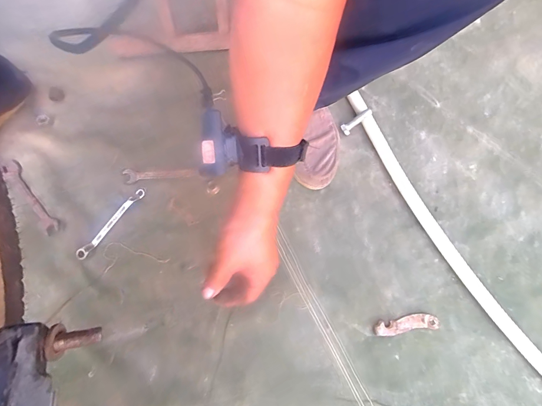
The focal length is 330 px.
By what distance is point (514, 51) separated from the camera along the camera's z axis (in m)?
0.621

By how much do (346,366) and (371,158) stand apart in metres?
0.337

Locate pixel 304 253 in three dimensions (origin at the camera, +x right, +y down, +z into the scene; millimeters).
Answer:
(53, 81, 525)

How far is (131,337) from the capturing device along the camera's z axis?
478 millimetres

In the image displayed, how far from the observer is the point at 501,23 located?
66.5 cm

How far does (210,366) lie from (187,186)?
0.277 m

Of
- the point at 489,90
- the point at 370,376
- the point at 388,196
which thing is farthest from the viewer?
the point at 489,90

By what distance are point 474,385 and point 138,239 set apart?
1.801 feet

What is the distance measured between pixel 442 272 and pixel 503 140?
26.6 cm

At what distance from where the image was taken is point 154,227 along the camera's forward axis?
527 mm

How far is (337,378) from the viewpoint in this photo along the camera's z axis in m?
0.475

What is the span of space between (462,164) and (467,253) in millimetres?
160

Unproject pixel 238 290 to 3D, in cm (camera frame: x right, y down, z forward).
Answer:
(-3.8, 10.4, 38.6)

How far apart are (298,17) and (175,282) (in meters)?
0.401

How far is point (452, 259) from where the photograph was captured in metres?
0.519

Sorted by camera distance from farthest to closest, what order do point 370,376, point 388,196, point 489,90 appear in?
point 489,90 → point 388,196 → point 370,376

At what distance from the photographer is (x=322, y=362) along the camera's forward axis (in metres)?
0.481

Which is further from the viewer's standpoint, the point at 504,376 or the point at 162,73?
the point at 162,73

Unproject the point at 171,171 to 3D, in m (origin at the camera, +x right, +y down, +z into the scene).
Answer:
(-0.169, -0.053, 0.554)

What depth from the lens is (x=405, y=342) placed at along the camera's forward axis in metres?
0.489

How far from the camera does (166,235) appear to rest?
524 mm

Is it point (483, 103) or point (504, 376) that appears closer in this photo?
point (504, 376)

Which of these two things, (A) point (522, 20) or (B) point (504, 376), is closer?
(B) point (504, 376)
